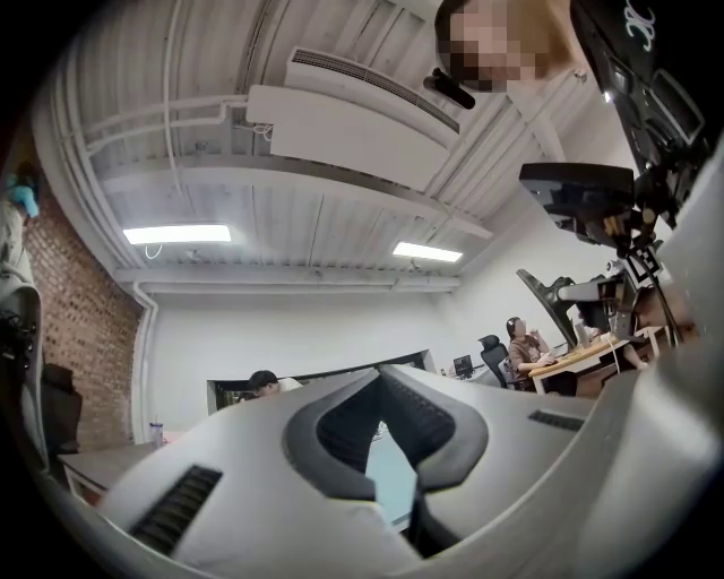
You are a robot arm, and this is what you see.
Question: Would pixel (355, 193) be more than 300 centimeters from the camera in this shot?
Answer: no

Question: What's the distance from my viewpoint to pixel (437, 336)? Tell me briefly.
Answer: 316 centimeters or so.

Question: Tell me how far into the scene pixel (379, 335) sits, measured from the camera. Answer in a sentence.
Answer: I'd say 274 centimeters.

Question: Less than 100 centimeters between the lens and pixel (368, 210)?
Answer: no

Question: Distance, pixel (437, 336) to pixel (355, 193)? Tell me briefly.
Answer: Straight line: 290 centimeters.

